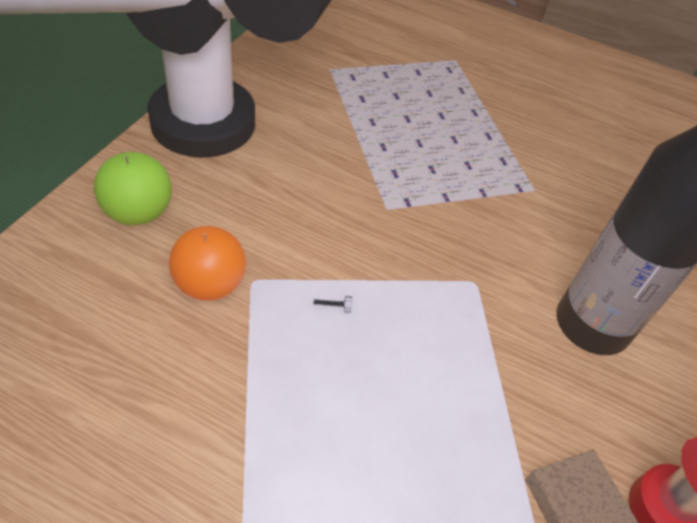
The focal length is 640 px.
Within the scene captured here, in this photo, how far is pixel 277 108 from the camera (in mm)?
908

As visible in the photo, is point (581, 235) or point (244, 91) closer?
point (581, 235)

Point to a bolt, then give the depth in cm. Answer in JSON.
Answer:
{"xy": [338, 303], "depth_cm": 69.1}

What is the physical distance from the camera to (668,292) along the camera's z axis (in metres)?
0.613

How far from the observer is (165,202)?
0.726 metres

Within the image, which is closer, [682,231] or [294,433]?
[682,231]

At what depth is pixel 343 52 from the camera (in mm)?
1011

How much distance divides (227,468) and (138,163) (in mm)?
342

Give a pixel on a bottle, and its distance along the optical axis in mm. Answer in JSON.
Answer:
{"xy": [663, 228], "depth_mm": 552}

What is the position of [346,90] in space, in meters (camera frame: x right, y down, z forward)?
(-0.003, -0.255, 0.951)

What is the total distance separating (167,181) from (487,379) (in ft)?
1.354

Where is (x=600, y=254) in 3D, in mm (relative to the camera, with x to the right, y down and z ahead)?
(248, -7, 629)

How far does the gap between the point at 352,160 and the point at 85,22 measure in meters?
1.731

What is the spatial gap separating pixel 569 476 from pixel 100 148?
160.5 centimetres

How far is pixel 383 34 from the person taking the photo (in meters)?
1.055

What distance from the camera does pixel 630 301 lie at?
24.60 inches

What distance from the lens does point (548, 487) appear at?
0.575 meters

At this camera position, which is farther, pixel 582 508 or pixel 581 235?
pixel 581 235

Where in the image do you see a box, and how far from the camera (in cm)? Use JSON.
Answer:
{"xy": [586, 512], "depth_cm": 56.4}

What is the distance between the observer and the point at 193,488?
568 mm
